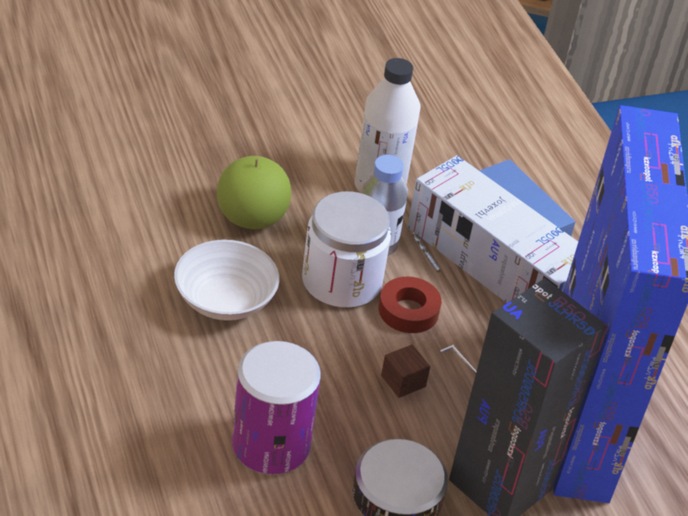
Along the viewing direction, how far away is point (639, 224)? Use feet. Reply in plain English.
Roughly 3.9 feet from the viewpoint.
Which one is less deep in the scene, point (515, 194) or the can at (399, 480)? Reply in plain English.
Should be the can at (399, 480).
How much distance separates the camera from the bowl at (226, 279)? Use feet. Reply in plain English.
Approximately 4.9 feet.
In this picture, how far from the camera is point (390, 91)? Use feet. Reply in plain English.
5.0 feet from the camera.
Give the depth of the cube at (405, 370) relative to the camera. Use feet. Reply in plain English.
4.6 feet or so.
